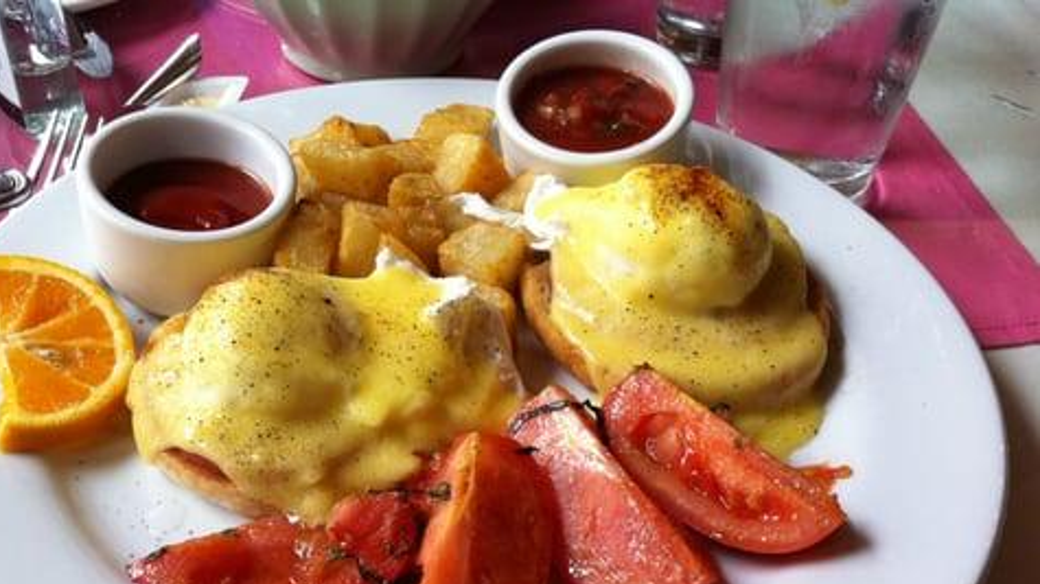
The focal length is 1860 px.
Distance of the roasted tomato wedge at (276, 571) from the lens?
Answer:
roughly 48.5 centimeters
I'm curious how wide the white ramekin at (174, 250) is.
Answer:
roughly 6.6 centimeters
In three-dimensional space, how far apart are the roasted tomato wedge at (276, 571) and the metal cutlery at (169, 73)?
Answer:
roughly 26.7 centimeters
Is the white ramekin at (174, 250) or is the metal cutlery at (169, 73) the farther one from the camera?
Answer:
the metal cutlery
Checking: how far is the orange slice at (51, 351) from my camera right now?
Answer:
roughly 53.6 centimeters
